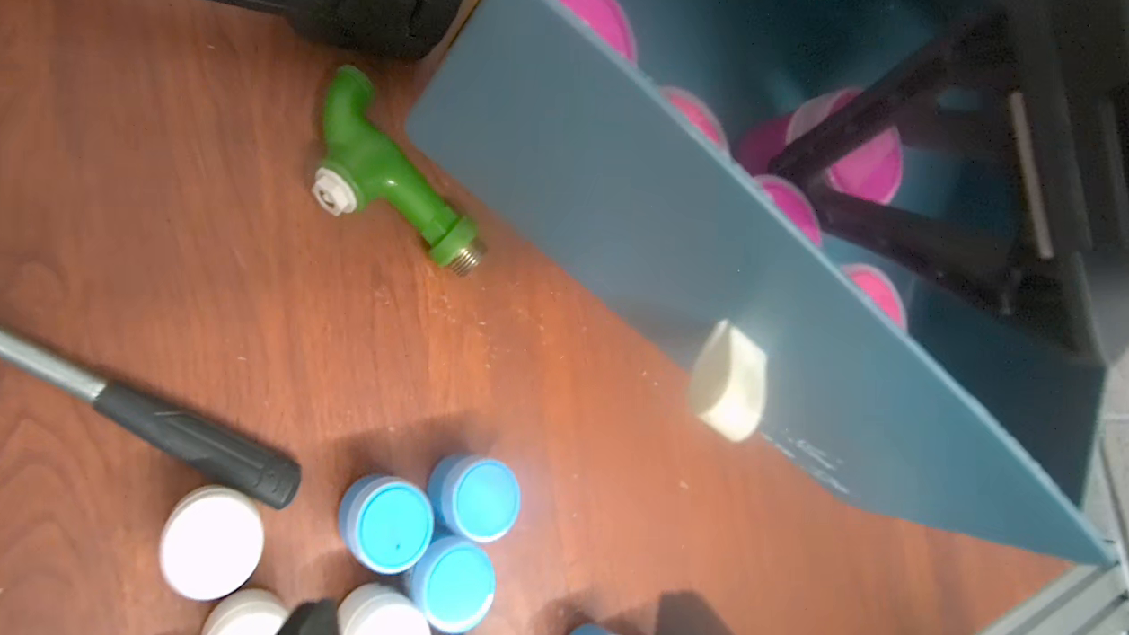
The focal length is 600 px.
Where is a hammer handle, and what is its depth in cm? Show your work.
Position in the image: (220, 450)
Endpoints: (97, 396), (297, 488)
Span in the image = √((297 − 97)² + (488 − 396)²) = 220 px
Real span ≈ 8.2 cm
Distance = focal length × real span ÷ span in the image = 600 × 8.2 ÷ 220 = 22.4 cm
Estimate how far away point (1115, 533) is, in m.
0.56
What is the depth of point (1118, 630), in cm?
52.9
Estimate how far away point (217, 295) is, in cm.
26.0
